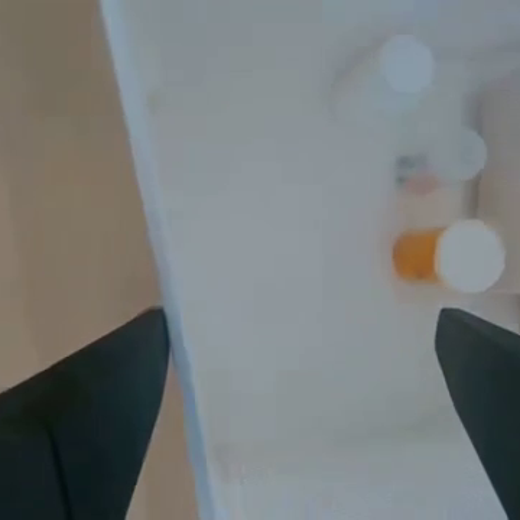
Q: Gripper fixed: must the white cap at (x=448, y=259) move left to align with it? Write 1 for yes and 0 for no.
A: 1
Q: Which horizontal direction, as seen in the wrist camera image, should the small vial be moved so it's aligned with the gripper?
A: left
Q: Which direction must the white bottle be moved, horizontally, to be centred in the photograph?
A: left
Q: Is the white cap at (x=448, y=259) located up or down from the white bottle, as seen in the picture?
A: down
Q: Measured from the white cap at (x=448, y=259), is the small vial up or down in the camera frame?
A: up
